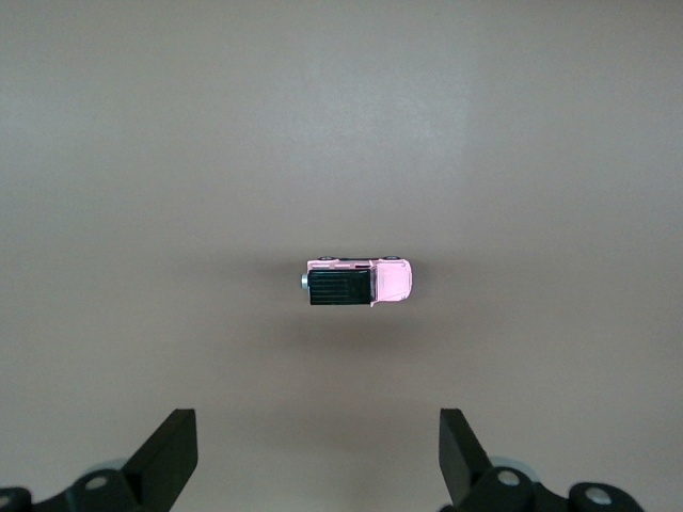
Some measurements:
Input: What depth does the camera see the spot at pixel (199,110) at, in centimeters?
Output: 49.2 centimeters
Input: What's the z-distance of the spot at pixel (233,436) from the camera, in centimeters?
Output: 57.0 centimeters
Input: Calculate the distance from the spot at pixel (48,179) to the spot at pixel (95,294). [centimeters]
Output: 15.6 centimeters
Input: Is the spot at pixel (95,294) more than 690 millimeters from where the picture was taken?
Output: No
